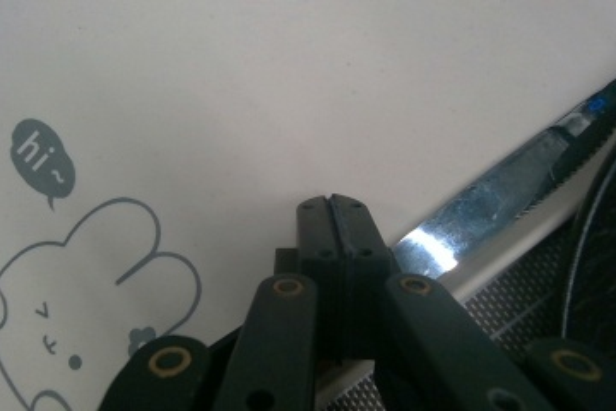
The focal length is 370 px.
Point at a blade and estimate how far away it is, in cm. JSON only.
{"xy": [498, 197], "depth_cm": 11.0}
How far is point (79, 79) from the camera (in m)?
0.130
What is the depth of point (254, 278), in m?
0.117
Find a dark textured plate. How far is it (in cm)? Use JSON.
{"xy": [610, 290], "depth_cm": 8.7}
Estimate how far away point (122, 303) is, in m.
0.120
